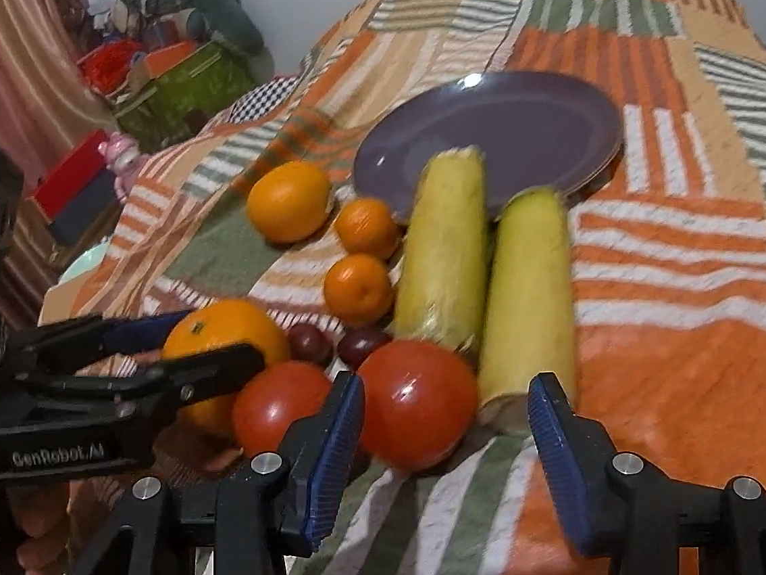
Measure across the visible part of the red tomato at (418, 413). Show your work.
True size: about 4.5 cm
Endpoints: (415, 340), (421, 471)
Apparent size = sqrt((421 - 415)^2 + (471 - 340)^2) = 131 px
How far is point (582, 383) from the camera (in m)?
0.148
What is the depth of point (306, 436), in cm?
8.2
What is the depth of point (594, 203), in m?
0.217
